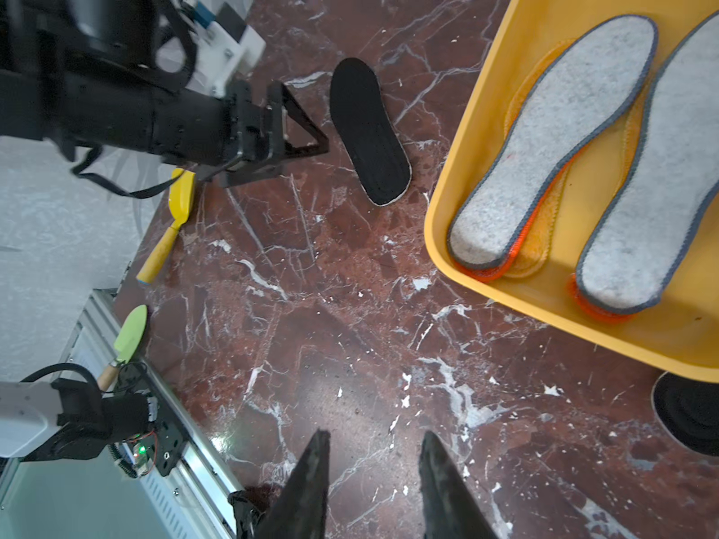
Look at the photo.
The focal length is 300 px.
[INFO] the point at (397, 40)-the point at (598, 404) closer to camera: point at (598, 404)
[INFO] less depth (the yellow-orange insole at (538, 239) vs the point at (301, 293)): yellow-orange insole at (538, 239)
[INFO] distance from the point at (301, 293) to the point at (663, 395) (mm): 378
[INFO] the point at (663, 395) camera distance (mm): 232
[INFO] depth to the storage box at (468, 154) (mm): 293
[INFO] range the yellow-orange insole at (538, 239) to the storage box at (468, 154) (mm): 102
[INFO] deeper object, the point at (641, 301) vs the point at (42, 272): point at (42, 272)
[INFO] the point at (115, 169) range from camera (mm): 611
